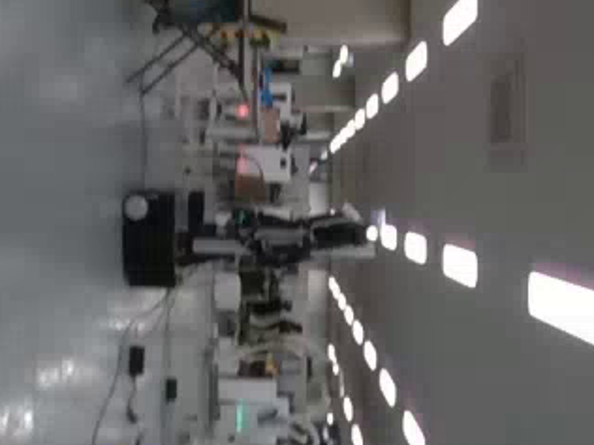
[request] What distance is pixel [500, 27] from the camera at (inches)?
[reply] Approx. 225.1 in
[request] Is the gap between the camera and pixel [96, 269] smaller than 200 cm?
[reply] No
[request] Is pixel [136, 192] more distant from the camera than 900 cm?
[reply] No
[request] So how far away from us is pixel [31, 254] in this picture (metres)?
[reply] Approx. 2.862 m
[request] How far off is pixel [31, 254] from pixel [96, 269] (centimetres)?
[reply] Approx. 103.4 cm
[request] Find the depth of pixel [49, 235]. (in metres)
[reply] Approx. 3.093 m
